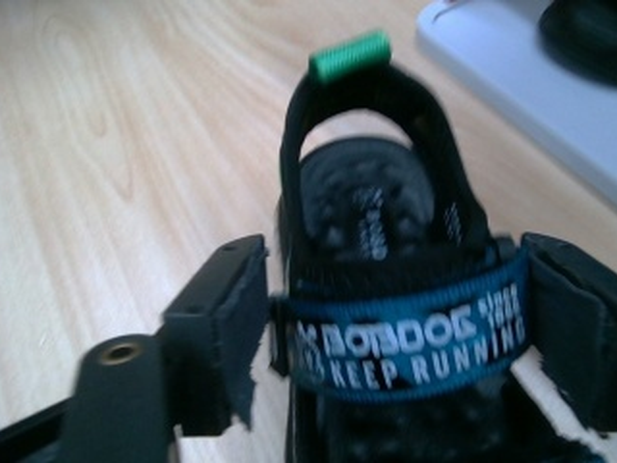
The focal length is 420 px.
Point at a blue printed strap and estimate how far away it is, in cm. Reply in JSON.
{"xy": [392, 350], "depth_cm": 7.5}
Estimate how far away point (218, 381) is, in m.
0.068
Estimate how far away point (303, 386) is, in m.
0.083
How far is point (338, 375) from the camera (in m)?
0.077
